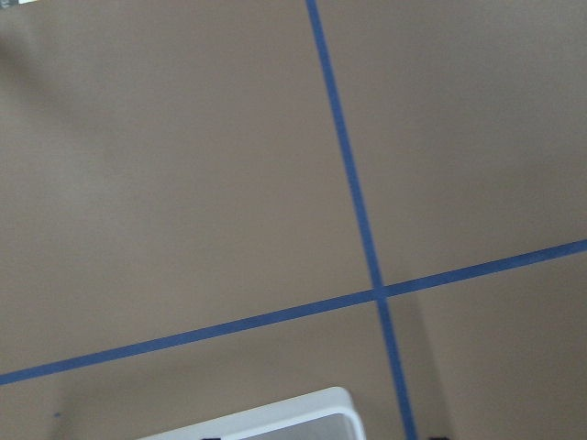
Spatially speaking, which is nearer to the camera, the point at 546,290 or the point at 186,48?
the point at 546,290

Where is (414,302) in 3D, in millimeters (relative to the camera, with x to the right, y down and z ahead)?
(106, 71, 378)

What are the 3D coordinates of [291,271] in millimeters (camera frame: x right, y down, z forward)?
(-3, 46, 395)

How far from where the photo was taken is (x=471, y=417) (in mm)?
359

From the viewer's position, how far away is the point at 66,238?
1.400 feet

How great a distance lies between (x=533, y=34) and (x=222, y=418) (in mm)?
454

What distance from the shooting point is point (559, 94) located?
1.277 feet

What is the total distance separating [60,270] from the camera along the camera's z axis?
422 mm

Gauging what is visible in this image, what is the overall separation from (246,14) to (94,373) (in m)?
0.386

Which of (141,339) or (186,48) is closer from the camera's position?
(141,339)

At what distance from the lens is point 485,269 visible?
37.5 centimetres

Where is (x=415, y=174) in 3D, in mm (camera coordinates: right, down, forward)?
(112, -44, 395)

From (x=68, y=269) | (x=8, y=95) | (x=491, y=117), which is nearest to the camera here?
(x=491, y=117)

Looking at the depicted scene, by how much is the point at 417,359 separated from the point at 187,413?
0.212 m

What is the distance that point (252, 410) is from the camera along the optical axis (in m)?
0.375

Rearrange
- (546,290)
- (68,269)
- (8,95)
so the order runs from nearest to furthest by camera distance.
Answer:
(546,290)
(68,269)
(8,95)

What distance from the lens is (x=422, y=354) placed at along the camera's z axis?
14.62 inches

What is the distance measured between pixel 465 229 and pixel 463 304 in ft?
0.218

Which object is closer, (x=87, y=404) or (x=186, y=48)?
(x=87, y=404)

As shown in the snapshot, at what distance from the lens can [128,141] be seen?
0.434 meters

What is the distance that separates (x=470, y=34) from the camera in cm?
40.8

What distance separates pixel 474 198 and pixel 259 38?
0.861ft

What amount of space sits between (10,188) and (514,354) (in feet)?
1.676
